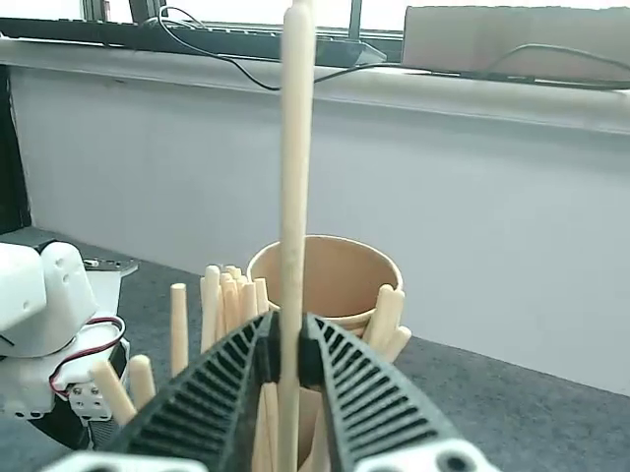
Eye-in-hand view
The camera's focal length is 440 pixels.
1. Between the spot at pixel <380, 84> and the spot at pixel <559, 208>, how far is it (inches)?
roughly 10.0 inches
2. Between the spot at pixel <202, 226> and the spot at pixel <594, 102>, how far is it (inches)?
roughly 22.6 inches
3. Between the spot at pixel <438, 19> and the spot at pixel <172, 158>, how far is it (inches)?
roughly 18.0 inches
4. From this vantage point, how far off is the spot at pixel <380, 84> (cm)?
roughly 49.9 centimeters
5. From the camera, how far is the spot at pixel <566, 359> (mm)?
roughly 585 millimeters
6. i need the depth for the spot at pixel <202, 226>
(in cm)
roughly 74.6 centimeters
